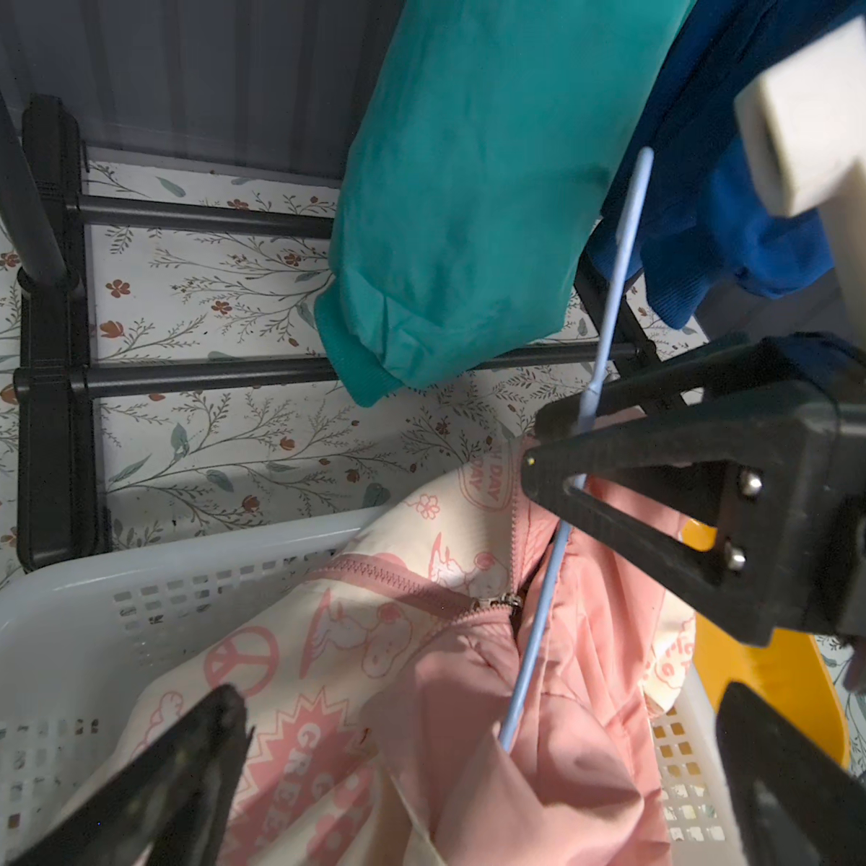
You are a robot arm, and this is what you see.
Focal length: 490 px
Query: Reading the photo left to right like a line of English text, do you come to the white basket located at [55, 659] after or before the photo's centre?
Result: before
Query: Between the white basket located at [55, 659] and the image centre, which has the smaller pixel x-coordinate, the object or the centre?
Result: the object
